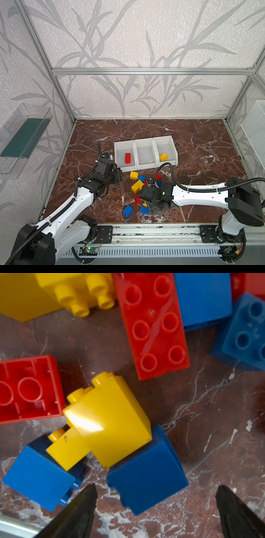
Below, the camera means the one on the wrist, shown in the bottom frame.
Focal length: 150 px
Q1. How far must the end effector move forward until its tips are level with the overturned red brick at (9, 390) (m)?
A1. It's 0.020 m.

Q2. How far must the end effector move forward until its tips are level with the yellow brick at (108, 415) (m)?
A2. It's 0.007 m.

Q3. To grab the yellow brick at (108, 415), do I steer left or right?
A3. Left, I think.

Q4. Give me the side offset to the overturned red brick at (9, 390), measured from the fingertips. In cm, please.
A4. Something like 8.3 cm left.

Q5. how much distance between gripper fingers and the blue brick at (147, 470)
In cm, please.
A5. Distance is 1.7 cm.

